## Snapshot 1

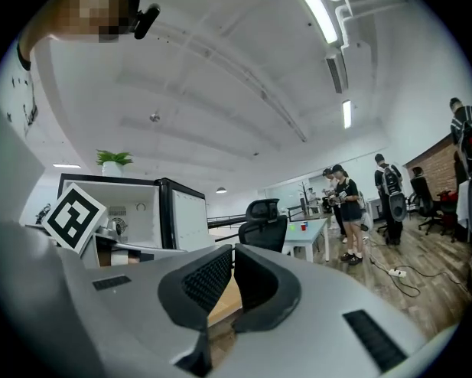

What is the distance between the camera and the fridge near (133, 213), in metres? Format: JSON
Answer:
{"answer_m": 0.46}
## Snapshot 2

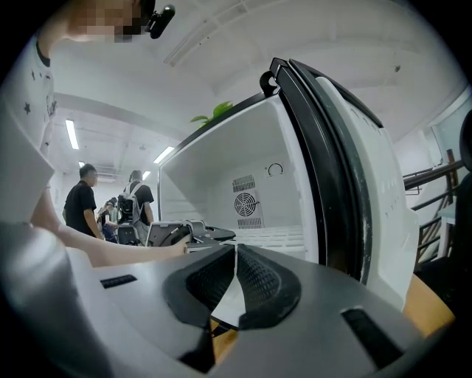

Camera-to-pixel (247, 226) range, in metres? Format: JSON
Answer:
{"answer_m": 0.37}
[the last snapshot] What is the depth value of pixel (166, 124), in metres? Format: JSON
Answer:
{"answer_m": 1.17}
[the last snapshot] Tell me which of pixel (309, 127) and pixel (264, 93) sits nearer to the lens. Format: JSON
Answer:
{"answer": "pixel (309, 127)"}
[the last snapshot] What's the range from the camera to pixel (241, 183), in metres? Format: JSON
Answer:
{"answer_m": 0.40}
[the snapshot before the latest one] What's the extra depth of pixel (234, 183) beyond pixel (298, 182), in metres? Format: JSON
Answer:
{"answer_m": 1.52}
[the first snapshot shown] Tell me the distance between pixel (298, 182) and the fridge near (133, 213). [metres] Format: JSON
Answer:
{"answer_m": 4.45}
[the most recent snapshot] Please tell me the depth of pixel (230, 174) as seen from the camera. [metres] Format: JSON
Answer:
{"answer_m": 0.42}
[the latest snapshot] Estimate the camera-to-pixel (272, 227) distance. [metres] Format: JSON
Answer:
{"answer_m": 0.32}
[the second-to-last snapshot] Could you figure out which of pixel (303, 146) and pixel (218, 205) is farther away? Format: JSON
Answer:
{"answer": "pixel (218, 205)"}
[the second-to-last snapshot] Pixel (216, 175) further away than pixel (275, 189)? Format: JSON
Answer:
{"answer": true}
